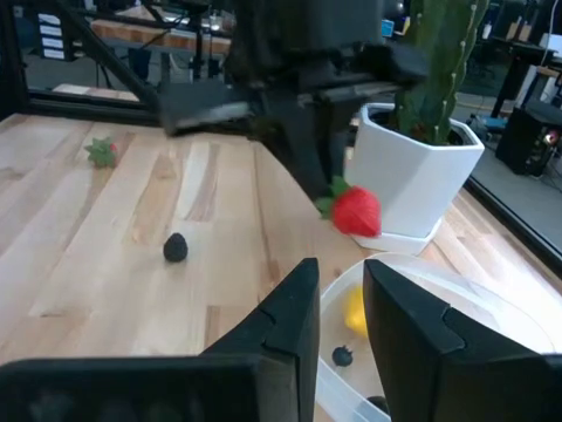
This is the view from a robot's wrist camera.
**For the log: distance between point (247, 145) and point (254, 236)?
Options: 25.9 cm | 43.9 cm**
25.9 cm

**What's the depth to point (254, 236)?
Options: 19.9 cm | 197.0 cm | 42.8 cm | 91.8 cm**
42.8 cm

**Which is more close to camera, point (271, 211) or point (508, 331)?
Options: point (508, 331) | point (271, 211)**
point (508, 331)

